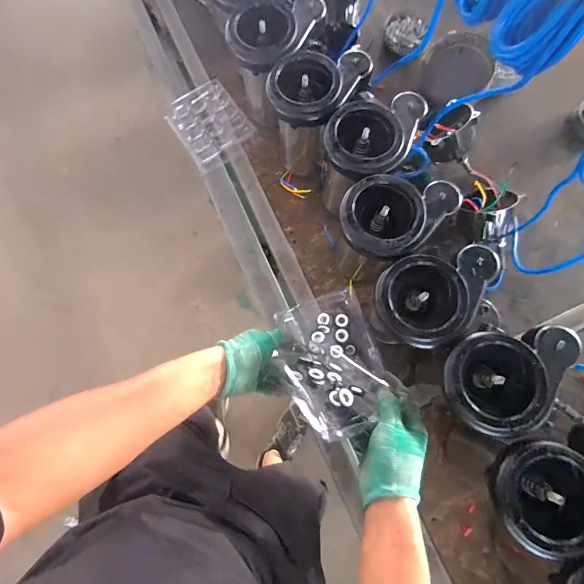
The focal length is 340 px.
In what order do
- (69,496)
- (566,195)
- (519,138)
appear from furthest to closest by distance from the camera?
1. (519,138)
2. (566,195)
3. (69,496)

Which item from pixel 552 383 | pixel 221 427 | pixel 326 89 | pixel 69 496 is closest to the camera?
pixel 69 496

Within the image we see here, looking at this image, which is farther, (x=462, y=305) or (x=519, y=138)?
(x=519, y=138)

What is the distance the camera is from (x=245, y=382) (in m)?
0.456

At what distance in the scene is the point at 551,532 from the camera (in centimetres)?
37.4

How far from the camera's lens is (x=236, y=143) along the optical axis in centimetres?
68.3

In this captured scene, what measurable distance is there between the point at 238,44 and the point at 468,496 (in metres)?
0.808

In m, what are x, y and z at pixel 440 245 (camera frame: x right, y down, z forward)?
(0.280, -0.087, 0.639)

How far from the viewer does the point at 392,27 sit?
28.67 inches

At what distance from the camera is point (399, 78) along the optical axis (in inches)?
27.78

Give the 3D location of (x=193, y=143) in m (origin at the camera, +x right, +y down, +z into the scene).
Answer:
(-0.201, -0.301, 0.688)

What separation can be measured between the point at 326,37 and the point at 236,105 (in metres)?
0.219

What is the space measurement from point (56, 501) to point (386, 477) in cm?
32.2

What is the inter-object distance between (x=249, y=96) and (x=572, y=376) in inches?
30.99

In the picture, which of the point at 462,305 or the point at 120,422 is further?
the point at 462,305

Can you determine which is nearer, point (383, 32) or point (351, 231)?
point (351, 231)

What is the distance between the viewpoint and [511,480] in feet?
1.221

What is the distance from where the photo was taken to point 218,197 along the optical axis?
67.3 cm

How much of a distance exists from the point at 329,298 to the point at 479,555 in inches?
17.73

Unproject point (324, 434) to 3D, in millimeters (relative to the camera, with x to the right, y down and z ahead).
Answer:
(39, 170, 405)

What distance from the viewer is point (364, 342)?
0.590 metres

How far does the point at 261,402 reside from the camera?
135.2 centimetres

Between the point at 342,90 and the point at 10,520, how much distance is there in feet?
2.042
